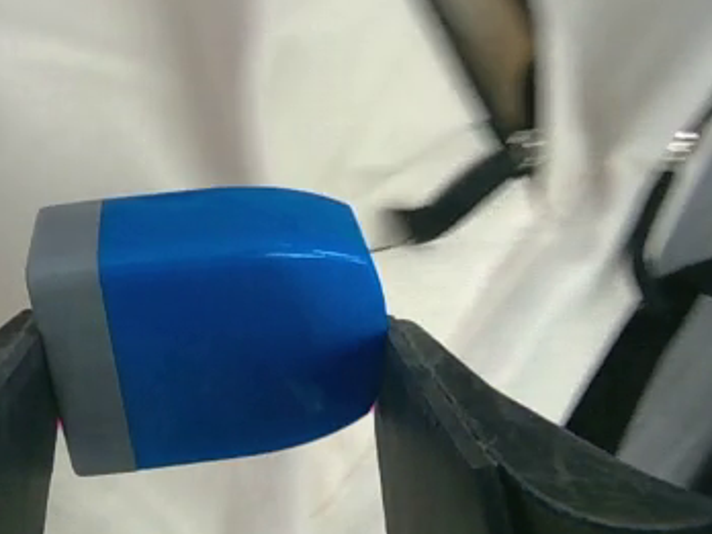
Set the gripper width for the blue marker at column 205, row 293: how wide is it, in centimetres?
5.0 cm
